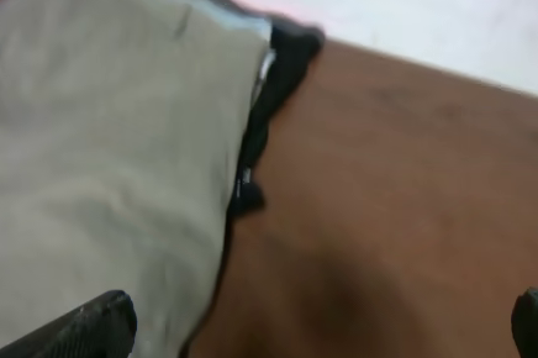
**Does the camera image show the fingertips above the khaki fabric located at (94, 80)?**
No

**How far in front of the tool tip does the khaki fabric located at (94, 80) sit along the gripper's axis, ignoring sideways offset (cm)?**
28.5 cm

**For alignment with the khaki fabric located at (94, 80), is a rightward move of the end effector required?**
No

